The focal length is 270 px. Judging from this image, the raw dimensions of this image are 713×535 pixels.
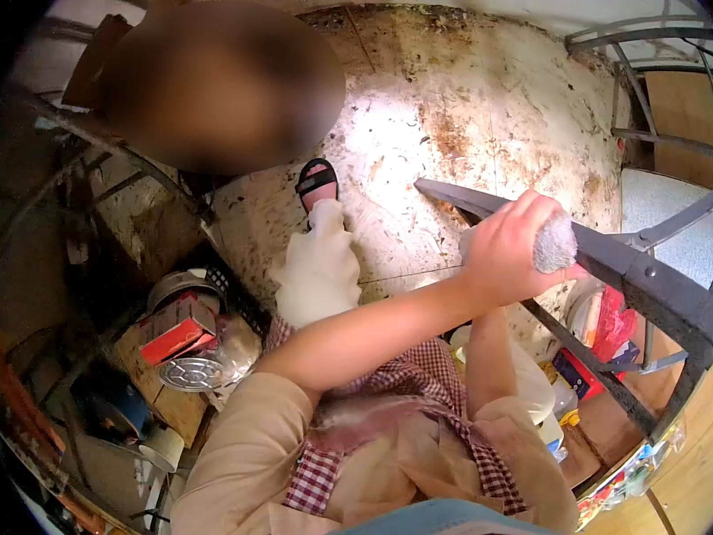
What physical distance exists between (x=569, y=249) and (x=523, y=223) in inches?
1.87

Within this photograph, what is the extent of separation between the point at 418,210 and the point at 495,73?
1.621 feet

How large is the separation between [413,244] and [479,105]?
1.475ft

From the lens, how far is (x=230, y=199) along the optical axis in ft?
2.126

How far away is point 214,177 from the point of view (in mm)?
622

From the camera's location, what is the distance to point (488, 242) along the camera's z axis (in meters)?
0.225

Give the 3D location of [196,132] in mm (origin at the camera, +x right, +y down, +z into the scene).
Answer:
(-441, -364, 583)

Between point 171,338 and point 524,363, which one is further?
point 524,363

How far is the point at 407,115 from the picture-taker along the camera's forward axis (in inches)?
24.20

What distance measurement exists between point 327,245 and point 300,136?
39.2 centimetres

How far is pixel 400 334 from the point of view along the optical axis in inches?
9.27

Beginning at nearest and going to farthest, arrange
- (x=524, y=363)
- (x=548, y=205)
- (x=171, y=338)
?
(x=548, y=205) → (x=171, y=338) → (x=524, y=363)

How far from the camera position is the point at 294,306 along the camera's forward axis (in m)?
0.309

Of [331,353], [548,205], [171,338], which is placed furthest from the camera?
[171,338]

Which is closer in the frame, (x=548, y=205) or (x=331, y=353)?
(x=548, y=205)

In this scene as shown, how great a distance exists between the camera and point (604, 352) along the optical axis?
72.4cm

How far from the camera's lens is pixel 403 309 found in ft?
0.777

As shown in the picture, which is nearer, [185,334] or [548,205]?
[548,205]

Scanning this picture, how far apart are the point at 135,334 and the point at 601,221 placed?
1.630 m

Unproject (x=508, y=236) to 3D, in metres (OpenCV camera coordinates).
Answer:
(0.128, -0.027, 0.206)

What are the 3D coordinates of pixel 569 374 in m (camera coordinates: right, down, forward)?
(0.958, 0.485, 0.887)

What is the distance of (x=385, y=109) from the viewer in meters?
0.608

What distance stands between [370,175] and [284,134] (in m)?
0.246
